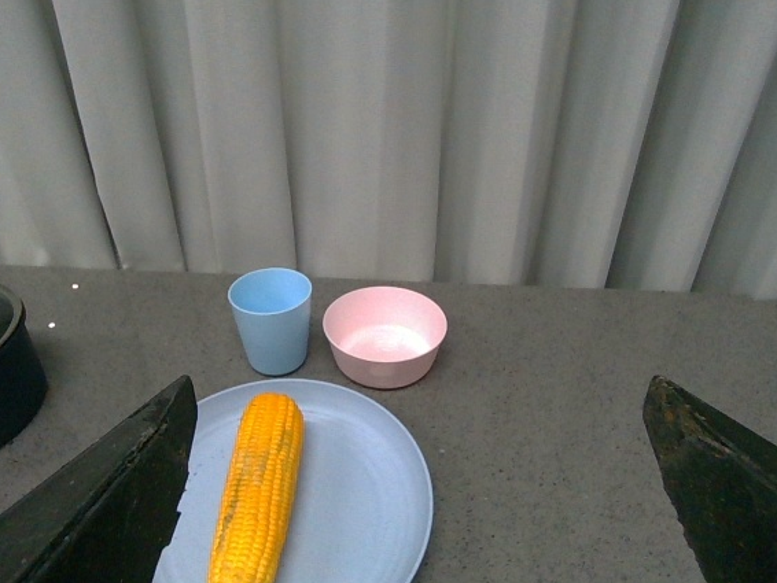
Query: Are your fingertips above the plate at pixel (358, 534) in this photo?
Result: Yes.
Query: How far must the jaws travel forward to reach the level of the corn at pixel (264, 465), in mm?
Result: Around 184 mm.
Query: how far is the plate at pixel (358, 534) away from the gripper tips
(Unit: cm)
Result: Around 32.7 cm.
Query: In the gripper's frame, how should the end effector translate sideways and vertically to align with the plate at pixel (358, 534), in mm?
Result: Left by 12 mm; down by 284 mm.
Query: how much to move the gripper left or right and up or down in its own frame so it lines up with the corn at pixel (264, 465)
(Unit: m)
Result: Left by 0.079 m; down by 0.241 m.
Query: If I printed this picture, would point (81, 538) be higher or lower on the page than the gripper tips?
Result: Lower.
